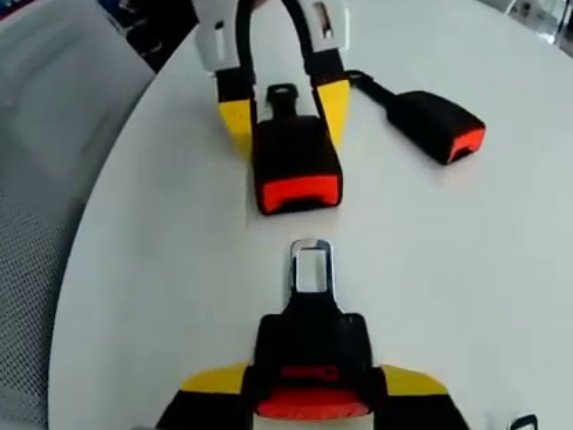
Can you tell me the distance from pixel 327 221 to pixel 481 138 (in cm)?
14.4

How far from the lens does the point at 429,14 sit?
0.523 m

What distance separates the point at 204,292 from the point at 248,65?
144mm

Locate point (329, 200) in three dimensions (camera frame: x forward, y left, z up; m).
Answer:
(0.169, -0.025, 0.009)

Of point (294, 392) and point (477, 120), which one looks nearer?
point (294, 392)

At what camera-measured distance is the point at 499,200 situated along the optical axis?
0.572 feet

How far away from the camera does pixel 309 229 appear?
0.172 m

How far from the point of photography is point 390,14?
487mm

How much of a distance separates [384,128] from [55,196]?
11.72 inches

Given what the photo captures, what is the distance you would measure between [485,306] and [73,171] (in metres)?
0.353

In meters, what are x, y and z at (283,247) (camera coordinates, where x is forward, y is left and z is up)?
(0.167, 0.002, -0.019)

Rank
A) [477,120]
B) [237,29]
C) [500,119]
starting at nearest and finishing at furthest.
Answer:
[237,29] < [477,120] < [500,119]

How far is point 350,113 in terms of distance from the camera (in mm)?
243

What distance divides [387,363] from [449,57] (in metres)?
0.423

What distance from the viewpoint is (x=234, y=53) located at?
16.4 centimetres

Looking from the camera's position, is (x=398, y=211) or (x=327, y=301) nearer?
(x=327, y=301)

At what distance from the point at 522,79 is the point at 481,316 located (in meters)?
0.436

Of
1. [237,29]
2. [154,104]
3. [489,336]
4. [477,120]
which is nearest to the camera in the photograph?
[489,336]

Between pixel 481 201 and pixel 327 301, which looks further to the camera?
pixel 481 201

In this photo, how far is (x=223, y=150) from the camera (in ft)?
0.736

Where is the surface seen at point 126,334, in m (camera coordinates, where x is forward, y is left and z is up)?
(0.141, 0.095, -0.067)

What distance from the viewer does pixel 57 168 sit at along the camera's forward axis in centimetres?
21.1

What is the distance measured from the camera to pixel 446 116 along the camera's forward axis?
0.614 ft
